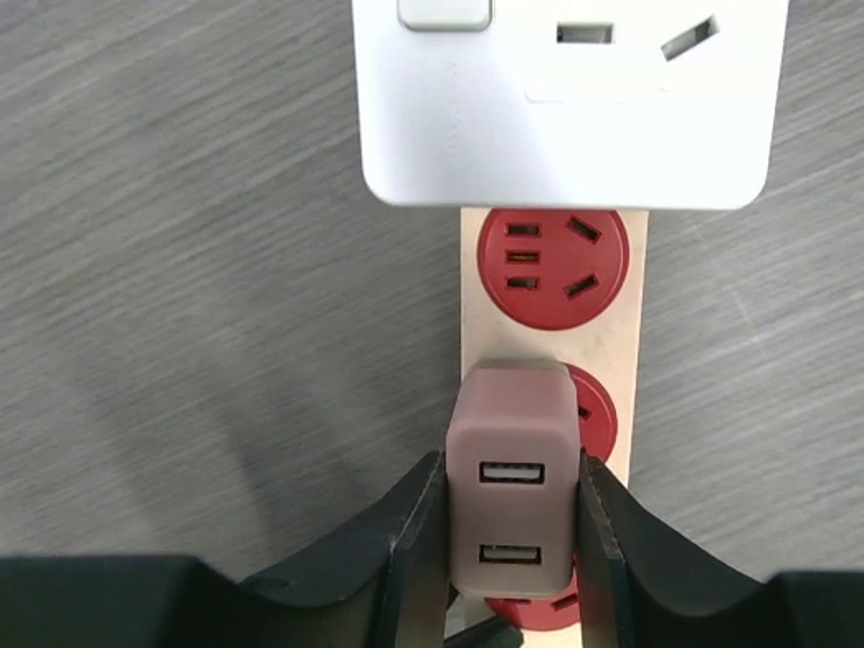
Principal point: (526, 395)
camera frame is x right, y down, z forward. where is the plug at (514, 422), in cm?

(-0.2, 0.5, 12.2)

